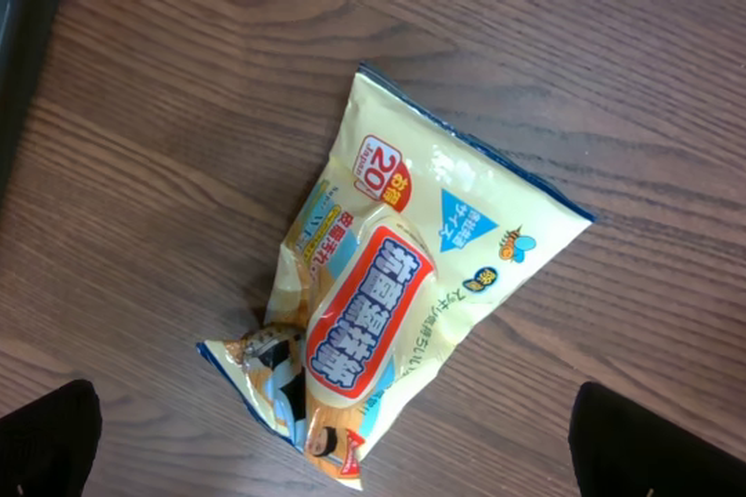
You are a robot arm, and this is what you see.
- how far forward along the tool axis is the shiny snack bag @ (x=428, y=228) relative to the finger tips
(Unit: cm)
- The gripper's remaining advance to be level with the shiny snack bag is 12.7 cm.
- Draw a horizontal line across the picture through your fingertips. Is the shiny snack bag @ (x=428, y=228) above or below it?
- The shiny snack bag @ (x=428, y=228) appears above the fingertips in the picture.
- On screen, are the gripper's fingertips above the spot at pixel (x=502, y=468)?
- Yep.
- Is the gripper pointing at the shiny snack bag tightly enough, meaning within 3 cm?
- nope
